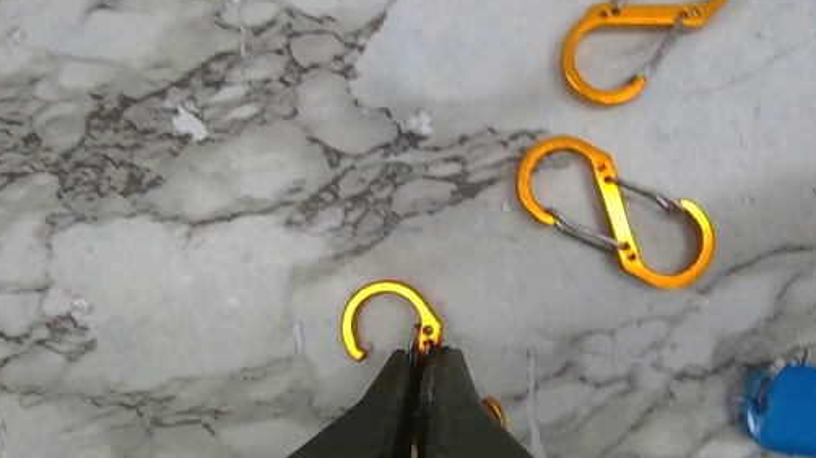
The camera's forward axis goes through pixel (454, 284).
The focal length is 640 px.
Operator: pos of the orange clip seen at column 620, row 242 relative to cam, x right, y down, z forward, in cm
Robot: (4.0, -1.0, 15.2)
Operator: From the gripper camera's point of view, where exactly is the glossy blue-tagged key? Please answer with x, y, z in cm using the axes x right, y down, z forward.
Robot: (8.4, 3.0, 15.2)
